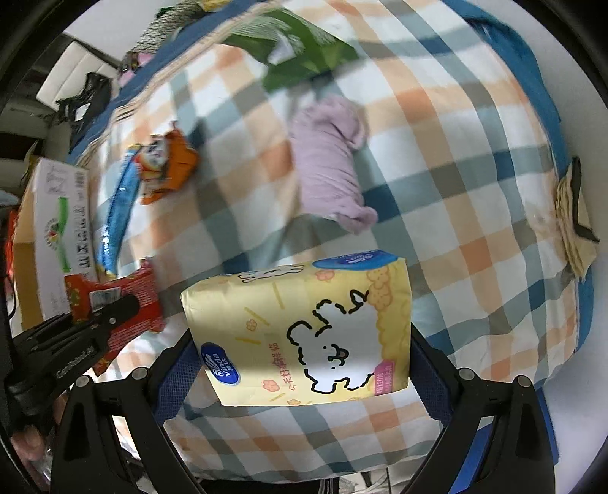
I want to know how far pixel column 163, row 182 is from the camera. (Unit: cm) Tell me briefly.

Along the camera's viewing axis, pixel column 163, row 182 is 16.3 cm out.

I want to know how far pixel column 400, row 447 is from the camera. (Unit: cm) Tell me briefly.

Along the camera's viewing axis, pixel column 400, row 447 is 16.1 cm out.

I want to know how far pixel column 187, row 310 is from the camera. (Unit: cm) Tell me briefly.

Along the camera's viewing axis, pixel column 187, row 310 is 8.6 cm out.

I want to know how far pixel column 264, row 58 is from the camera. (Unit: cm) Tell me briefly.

Along the camera's viewing axis, pixel column 264, row 58 is 14.3 cm out.

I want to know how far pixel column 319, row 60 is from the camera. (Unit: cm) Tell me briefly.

Along the camera's viewing axis, pixel column 319, row 60 is 13.6 cm out.

